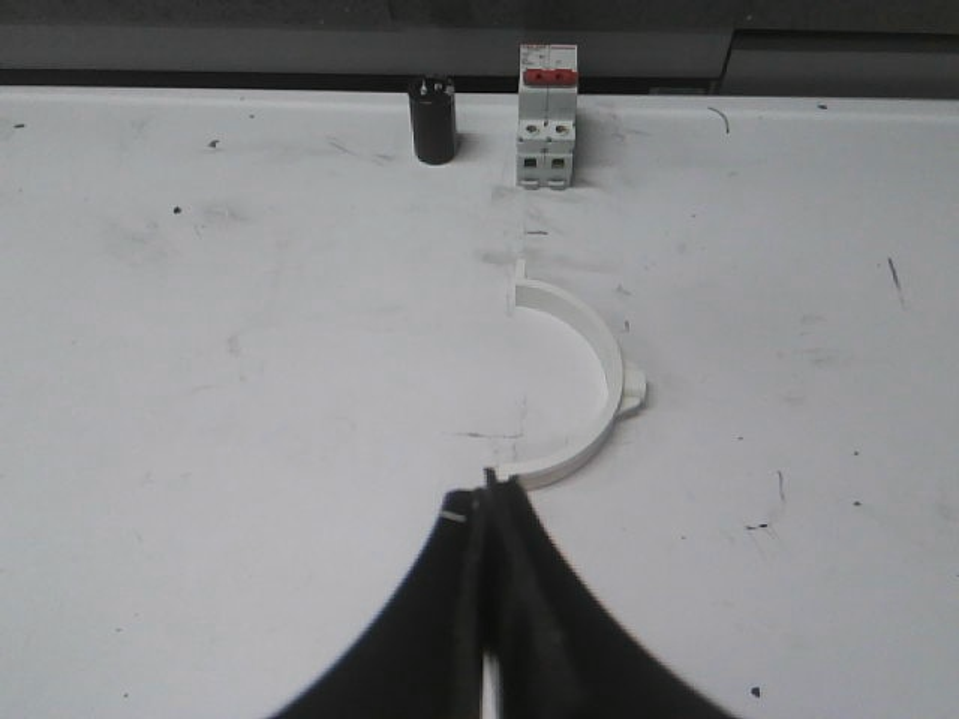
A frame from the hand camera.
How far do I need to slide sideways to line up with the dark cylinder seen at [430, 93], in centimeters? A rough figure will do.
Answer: Approximately 3 centimeters to the left.
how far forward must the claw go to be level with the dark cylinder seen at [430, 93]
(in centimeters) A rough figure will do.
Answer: About 39 centimeters, forward only.
